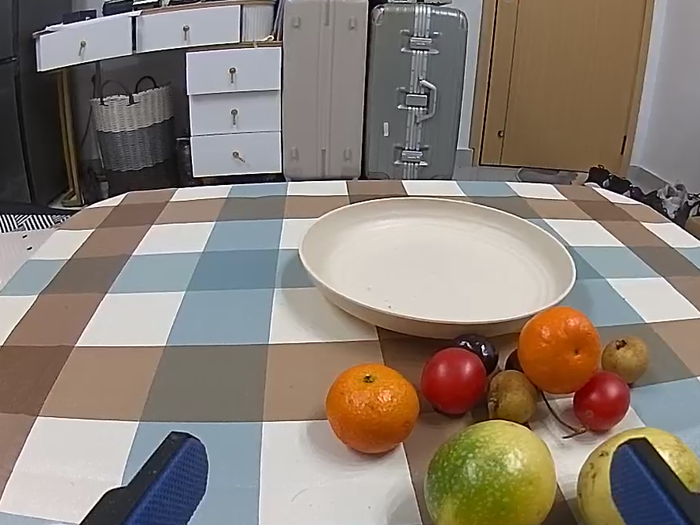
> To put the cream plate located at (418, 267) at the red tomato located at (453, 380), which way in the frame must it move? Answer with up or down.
down
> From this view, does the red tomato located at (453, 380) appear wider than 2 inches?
no
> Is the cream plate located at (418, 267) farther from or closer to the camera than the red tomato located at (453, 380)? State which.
farther
